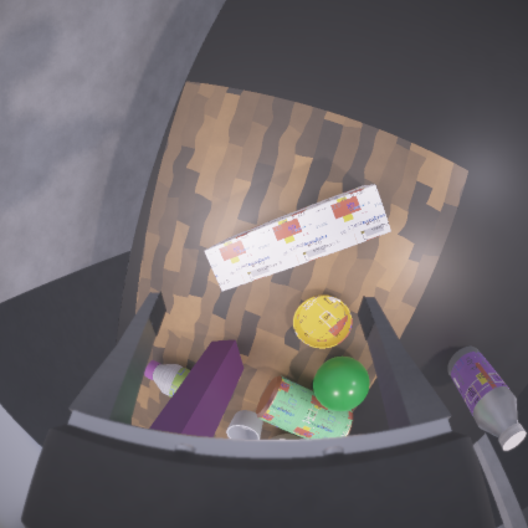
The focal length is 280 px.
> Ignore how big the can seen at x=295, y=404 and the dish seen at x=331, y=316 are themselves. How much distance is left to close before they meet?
5.9 centimetres
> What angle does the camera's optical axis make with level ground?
71°
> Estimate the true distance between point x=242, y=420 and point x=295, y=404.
11.3 centimetres
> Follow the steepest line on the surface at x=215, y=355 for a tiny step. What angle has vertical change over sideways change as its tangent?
90°
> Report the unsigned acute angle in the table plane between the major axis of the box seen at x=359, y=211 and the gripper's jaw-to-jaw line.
24°
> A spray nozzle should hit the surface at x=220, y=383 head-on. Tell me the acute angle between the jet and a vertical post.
90°
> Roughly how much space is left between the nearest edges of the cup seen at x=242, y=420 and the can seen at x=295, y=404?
4.1 centimetres
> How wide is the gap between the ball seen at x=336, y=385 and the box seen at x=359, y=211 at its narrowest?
13.5 centimetres
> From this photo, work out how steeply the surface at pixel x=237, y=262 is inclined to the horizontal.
0°
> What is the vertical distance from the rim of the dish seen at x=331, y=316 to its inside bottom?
1.2 centimetres
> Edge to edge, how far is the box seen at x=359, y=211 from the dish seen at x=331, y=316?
5.4 centimetres
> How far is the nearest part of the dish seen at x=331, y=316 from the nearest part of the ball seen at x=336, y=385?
1.5 centimetres
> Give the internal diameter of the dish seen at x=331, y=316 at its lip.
6.8 centimetres
